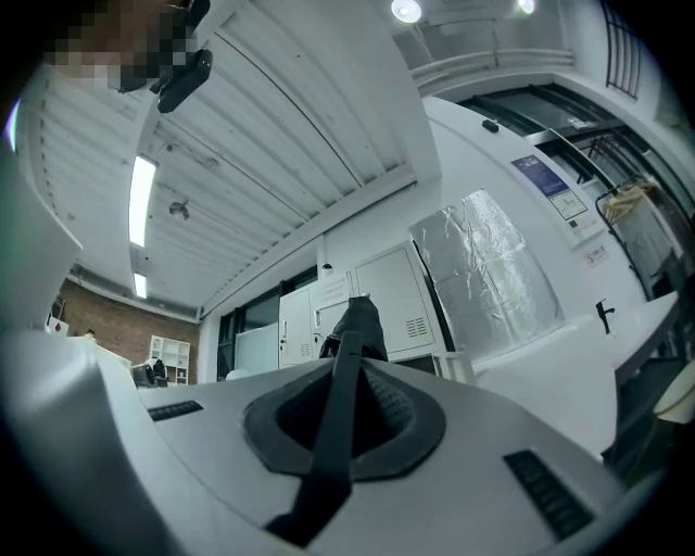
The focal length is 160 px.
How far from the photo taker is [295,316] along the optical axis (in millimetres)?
929

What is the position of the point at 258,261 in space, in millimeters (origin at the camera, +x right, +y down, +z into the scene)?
(-1340, -231, 2230)

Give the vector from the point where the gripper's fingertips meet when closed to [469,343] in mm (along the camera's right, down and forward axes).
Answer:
(438, 188, 384)

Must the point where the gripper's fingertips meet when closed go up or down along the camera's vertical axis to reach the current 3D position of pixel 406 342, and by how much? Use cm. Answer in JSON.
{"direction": "down", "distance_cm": 19.1}

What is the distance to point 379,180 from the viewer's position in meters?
1.412

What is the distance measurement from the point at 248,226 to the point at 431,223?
1.904 meters

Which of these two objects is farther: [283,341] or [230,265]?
[230,265]

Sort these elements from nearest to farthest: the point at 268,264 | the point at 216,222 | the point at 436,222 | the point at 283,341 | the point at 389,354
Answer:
the point at 389,354 → the point at 436,222 → the point at 283,341 → the point at 216,222 → the point at 268,264

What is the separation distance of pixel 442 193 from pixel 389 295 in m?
1.051

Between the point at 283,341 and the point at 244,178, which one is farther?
the point at 244,178

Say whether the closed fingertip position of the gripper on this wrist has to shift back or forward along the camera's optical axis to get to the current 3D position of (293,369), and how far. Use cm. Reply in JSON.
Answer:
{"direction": "back", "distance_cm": 2.3}

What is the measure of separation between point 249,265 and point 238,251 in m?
0.372

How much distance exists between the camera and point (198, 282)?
2.514 meters

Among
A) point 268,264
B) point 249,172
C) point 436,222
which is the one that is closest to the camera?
point 436,222

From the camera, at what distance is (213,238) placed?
1.727 m

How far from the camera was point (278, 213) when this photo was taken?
64.54 inches

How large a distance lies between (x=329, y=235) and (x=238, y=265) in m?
1.682

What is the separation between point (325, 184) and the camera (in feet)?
4.721

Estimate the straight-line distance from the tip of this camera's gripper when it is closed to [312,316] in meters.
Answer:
0.792

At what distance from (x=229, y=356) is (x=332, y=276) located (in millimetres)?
3498

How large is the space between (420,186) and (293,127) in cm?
114.5

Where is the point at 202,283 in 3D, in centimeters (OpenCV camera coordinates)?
(-288.9, 14.0, 257.6)

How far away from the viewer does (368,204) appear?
148.9cm

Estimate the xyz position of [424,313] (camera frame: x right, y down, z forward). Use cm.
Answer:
(27.3, 13.5, 56.7)

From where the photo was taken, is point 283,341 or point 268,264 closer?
point 283,341

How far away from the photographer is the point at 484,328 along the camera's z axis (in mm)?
473

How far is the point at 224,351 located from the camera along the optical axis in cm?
296.8
